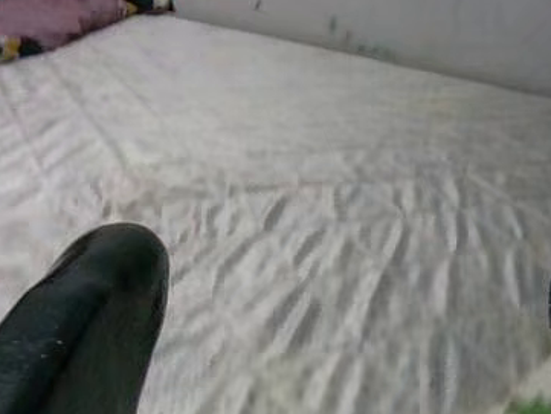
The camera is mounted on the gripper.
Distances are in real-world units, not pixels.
Between the spot at pixel x=504, y=162 and the spot at pixel x=232, y=280, the distance is 56.3 centimetres.
The depth of the spot at pixel x=521, y=391 is 37.0 centimetres.
The camera is separated from the spot at pixel x=380, y=301 by 61.1 centimetres.
Behind the spot at pixel x=232, y=280, at a greater camera distance, sits the spot at pixel x=504, y=162, by 35.8 centimetres.
The actual distance between the spot at pixel x=403, y=133 and the spot at pixel x=258, y=323 is close to 57.5 centimetres.
